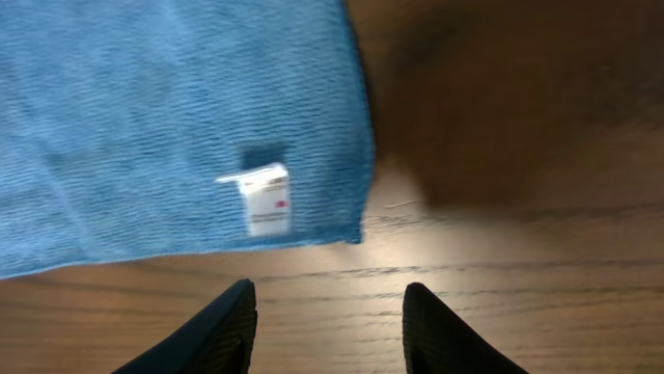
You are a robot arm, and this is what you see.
(1) How far apart are the jaw tips and the cloth at pixel column 167, row 94?
Options: 102cm | 22cm | 47cm | 10cm
Solution: 10cm
